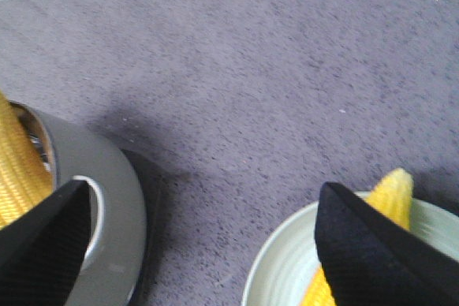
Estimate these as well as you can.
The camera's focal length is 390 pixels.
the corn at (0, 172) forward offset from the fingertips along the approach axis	19.7 centimetres
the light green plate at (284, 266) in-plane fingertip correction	6.3 centimetres right, 15.7 centimetres down
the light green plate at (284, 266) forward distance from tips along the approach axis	14.7 centimetres
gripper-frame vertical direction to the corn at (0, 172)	down
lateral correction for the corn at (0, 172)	17.4 centimetres left
